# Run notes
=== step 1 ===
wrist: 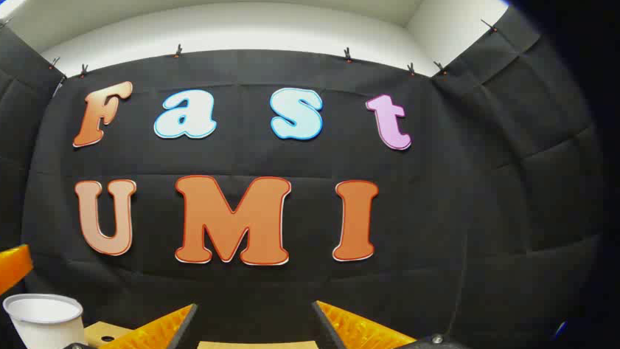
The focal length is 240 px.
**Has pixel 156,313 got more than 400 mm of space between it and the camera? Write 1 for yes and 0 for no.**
1

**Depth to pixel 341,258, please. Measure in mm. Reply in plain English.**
The distance between the lens and pixel 341,258 is 717 mm.

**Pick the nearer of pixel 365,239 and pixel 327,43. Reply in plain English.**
Comparing pixel 365,239 and pixel 327,43, the smaller distance from the camera belongs to pixel 365,239.

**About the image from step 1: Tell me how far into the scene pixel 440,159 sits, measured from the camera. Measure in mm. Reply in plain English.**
Pixel 440,159 has a depth from the camera of 942 mm.

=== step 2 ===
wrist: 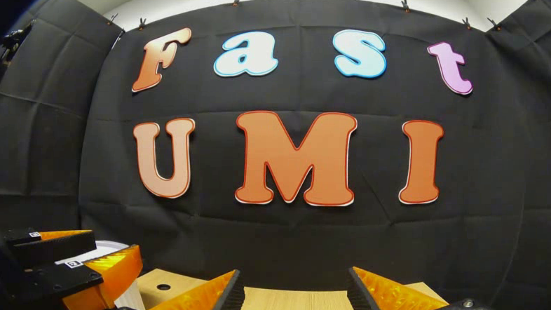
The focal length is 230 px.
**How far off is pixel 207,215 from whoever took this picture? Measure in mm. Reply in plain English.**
The image puts pixel 207,215 at a depth of 655 mm.

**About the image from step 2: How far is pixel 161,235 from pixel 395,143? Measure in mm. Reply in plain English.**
The estimated distance from pixel 395,143 to pixel 161,235 is 822 mm.

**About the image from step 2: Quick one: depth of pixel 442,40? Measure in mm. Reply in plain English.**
The depth of pixel 442,40 is 637 mm.

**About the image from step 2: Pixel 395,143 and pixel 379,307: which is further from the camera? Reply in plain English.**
Measured from the camera, the farther of pixel 395,143 and pixel 379,307 is pixel 395,143.

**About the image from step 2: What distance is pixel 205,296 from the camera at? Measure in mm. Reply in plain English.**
Seen from the camera, pixel 205,296 lies at a depth of 93 mm.

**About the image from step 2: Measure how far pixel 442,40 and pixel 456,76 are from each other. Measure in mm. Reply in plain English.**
The direct distance between pixel 442,40 and pixel 456,76 works out to 222 mm.

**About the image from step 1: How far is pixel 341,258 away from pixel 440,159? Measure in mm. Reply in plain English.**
The straight-line distance between pixel 341,258 and pixel 440,159 is 657 mm.

